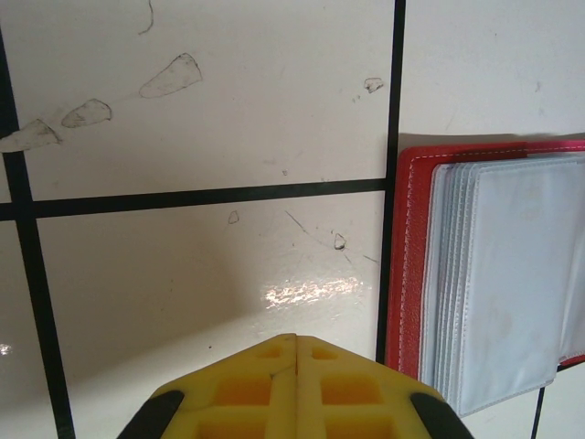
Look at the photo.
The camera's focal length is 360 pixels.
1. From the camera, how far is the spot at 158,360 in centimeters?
10.0 cm.
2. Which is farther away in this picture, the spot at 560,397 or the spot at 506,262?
The spot at 560,397.
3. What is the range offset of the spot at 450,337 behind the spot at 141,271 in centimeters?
3.3 cm.
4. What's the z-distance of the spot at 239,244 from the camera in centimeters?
10.2 cm.
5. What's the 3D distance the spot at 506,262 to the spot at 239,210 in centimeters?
9.5 cm.
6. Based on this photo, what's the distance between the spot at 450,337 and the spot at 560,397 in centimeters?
11.7 cm.
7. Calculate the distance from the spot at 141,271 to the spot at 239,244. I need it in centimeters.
2.7 cm.
